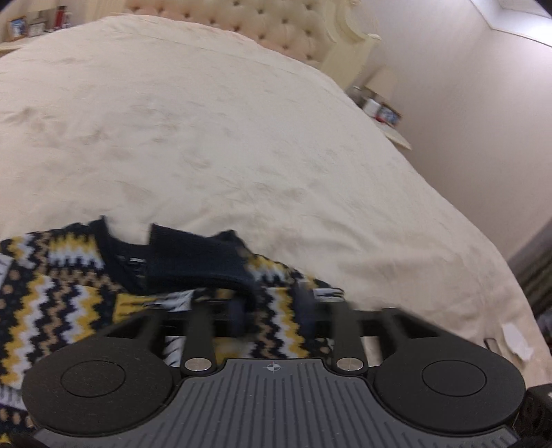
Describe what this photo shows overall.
The photo looks across a bed with a pale cover and a tufted headboard at its far end. A dark piece of fabric with a yellow and white pattern is spread on the bed, and black gripper jaws reach in from the bottom, partly blurred.
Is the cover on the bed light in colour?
Yes, it is pale.
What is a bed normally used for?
It is used for sleeping or resting on.
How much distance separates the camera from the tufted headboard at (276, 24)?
108.0 cm
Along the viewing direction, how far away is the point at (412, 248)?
43.2 cm
